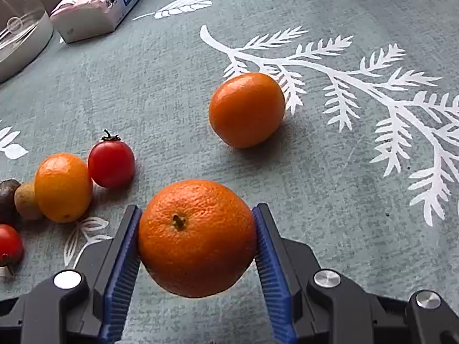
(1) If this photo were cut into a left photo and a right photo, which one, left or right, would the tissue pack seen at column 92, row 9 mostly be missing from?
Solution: right
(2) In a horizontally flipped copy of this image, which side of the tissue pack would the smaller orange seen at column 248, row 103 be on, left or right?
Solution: left
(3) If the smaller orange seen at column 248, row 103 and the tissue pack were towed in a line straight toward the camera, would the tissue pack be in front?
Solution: no
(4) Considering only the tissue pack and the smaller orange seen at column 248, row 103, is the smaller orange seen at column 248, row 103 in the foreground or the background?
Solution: the foreground
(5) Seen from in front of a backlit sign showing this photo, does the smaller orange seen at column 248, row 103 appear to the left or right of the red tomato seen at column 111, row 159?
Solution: right
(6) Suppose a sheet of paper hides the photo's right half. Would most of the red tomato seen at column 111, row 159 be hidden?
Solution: no
